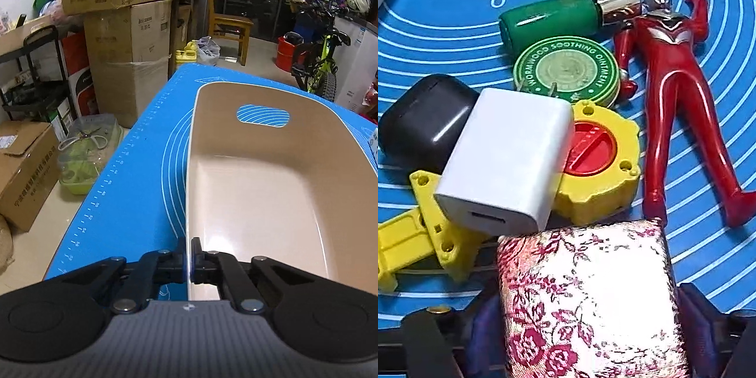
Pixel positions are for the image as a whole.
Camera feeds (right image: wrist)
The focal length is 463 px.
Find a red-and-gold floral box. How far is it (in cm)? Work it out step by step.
Location: (594, 319)
Edge pixels: (504, 330), (678, 311)
Apparent size = sqrt((678 - 504)^2 + (330 - 311)^2) = 175 px
True size: about 4.6 cm
Depth = focal length * true size / apparent size = 463 * 4.6 / 175 = 12.2 cm
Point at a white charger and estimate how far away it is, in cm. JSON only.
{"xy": [506, 166], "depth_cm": 14.6}
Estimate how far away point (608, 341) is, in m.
0.11
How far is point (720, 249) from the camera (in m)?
0.18
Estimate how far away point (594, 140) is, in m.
0.18
